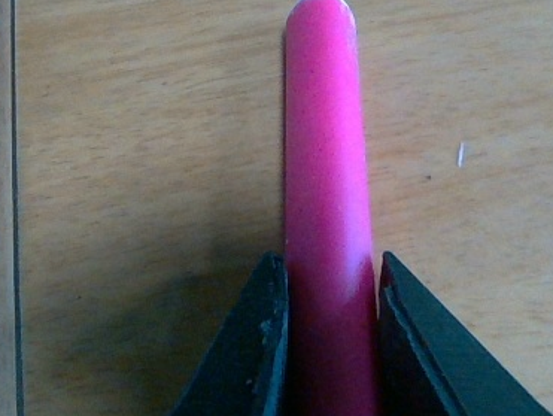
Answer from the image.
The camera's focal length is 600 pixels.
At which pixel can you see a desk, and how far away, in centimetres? (x=532, y=20), 15 cm
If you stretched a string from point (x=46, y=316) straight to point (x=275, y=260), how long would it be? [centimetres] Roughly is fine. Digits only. 5
